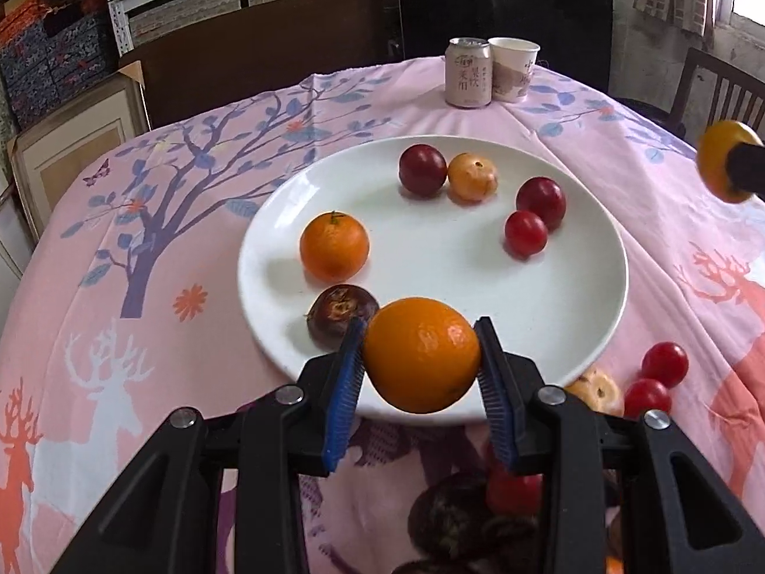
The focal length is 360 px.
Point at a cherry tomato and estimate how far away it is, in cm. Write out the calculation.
Pixel: (525, 233)
Edge pixels: (526, 210), (526, 259)
Apparent size = 259 - 210 = 49 px
Real size ≈ 3.4 cm
Depth = focal length × real size / apparent size = 360 × 3.4 / 49 = 25.0 cm
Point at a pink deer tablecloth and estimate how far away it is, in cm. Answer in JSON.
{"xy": [132, 322], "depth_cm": 21.1}
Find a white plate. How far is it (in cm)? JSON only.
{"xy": [570, 287], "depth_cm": 22.3}
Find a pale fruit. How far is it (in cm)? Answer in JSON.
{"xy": [597, 390], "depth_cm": 15.1}
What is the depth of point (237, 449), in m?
0.062
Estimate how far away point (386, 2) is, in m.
1.008
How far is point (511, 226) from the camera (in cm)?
24.2
